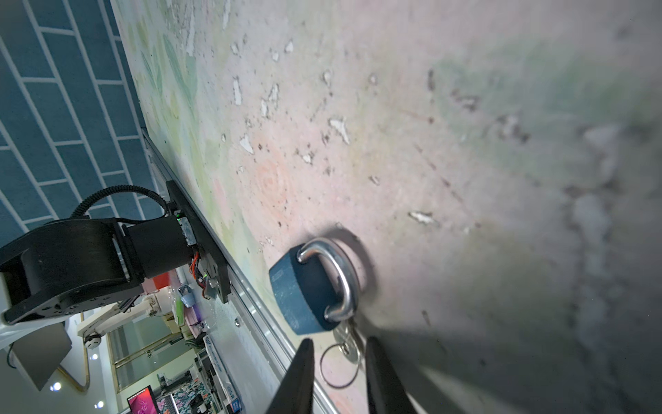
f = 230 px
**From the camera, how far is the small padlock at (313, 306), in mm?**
about 98mm

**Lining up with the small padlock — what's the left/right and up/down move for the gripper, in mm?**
left: 8mm, up: 12mm

